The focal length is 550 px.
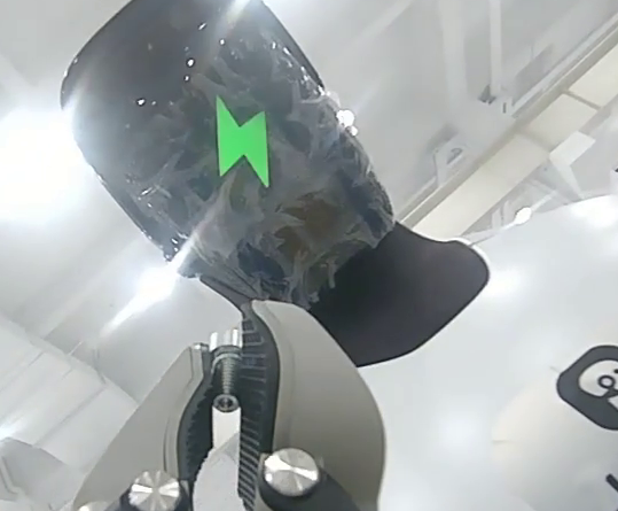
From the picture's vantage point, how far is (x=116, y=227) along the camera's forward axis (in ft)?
14.209

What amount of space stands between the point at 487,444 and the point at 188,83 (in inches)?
9.77

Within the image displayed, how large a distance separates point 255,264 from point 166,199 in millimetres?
67

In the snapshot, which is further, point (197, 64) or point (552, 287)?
point (197, 64)

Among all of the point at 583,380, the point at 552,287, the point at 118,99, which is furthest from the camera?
the point at 118,99

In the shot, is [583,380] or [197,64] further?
[197,64]

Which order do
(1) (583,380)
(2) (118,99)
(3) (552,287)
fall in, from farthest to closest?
1. (2) (118,99)
2. (3) (552,287)
3. (1) (583,380)

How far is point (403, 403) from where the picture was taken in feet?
0.860

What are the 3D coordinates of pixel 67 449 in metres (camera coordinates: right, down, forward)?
(-2.444, 2.013, 5.276)

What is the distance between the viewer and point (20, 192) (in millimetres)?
3893

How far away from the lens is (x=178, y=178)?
1.090 feet

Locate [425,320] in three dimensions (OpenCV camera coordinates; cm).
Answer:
(6.2, 3.4, 29.2)

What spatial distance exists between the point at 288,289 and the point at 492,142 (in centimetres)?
487.9

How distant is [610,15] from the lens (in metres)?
5.206

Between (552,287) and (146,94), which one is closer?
(552,287)

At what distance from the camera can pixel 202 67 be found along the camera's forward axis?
13.16 inches

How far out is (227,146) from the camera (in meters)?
0.331

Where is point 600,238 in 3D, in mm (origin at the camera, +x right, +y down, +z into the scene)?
(139, -6, 292)

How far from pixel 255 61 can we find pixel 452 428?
231 mm

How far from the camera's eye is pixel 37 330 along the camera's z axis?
4598 mm

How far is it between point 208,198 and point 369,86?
4.778 metres

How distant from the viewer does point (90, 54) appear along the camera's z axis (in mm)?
328

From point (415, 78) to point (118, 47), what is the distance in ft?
16.151
